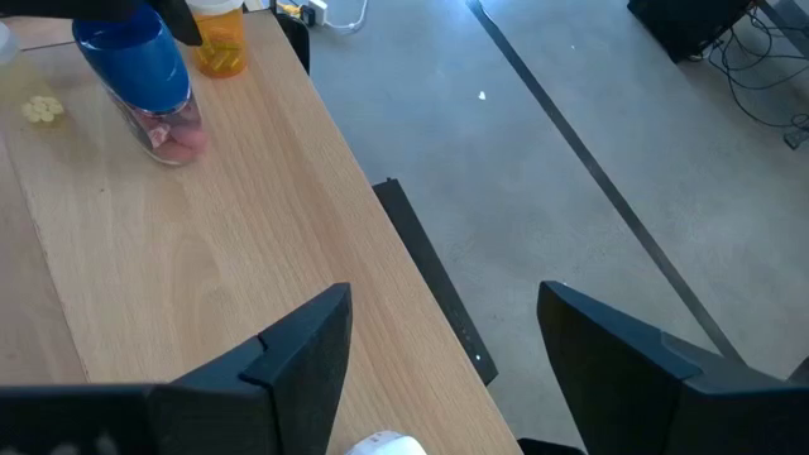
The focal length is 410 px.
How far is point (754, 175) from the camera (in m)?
2.02
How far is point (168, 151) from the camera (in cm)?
25.1
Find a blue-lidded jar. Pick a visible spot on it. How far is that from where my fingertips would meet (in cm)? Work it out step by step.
Where the fingertips would meet: at (452, 297), depth: about 10.9 cm
Blue-lidded jar: at (128, 48), depth: about 19.3 cm
Ahead = object depth - fingertip depth = 19.3 - 10.9 = 8.4 cm
Right of the fingertips: about -14.7 cm
Down from the fingertips: about -10.4 cm
Straight-line distance = sqrt(ahead^2 + right^2 + down^2) = sqrt(8.4^2 + (-14.7)^2 + (-10.4)^2) = 19.9 cm
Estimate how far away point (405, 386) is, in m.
0.25
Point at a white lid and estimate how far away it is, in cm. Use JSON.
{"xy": [9, 48], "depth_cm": 21.5}
